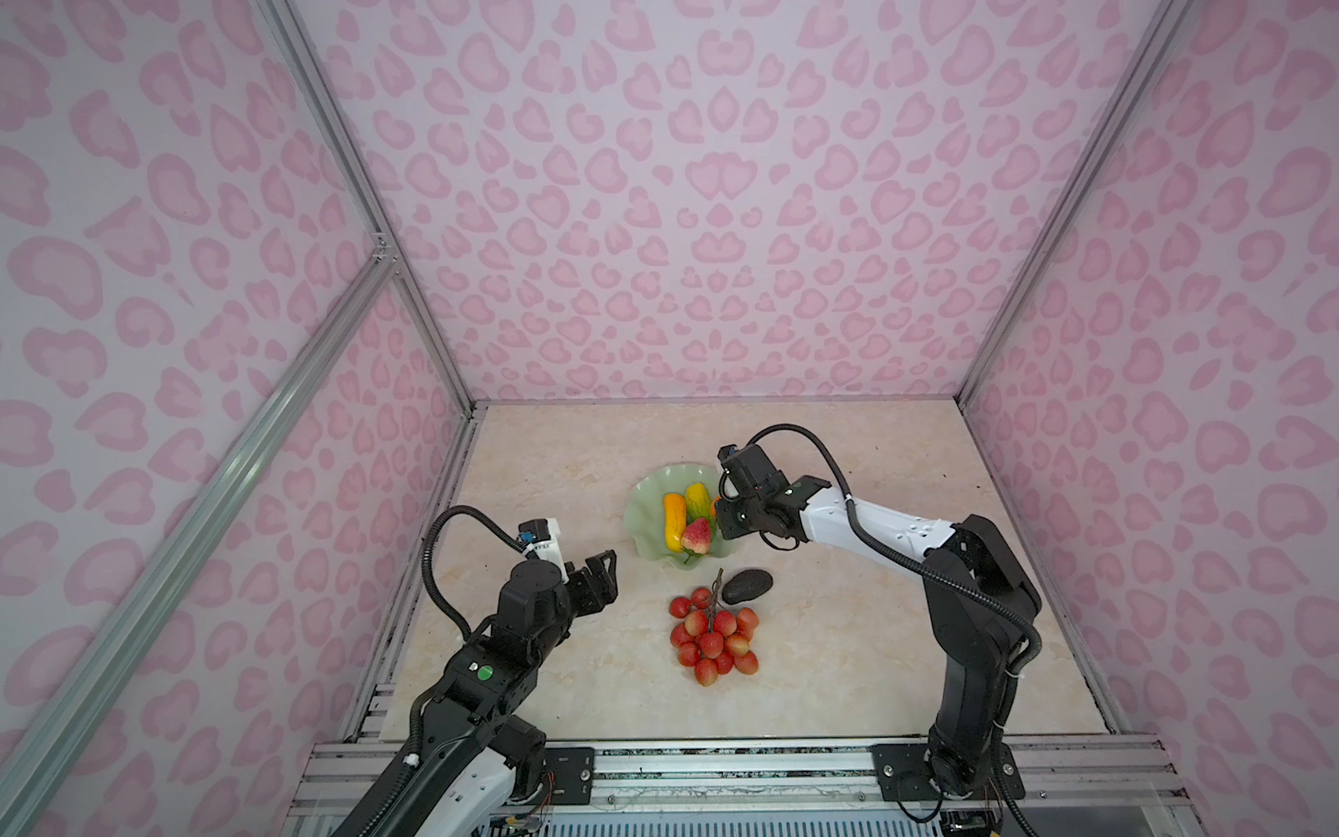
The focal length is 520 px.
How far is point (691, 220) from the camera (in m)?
0.948
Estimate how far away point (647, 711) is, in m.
0.811
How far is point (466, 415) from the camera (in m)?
1.257
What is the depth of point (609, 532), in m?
1.013
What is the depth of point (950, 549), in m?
0.528
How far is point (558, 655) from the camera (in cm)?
85.7
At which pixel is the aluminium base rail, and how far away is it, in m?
(656, 780), 0.758 m
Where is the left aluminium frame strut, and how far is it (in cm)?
(379, 264), 90.9 cm
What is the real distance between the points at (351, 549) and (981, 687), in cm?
93.3
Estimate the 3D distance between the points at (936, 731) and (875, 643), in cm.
22.6
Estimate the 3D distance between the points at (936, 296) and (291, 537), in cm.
120.4
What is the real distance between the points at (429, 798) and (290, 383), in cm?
56.0
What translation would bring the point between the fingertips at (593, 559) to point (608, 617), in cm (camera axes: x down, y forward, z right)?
12.4, 11.0, 0.6
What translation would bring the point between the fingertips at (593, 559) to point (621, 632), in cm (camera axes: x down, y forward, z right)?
14.3, 9.3, 3.2
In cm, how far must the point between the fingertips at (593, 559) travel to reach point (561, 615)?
18.5
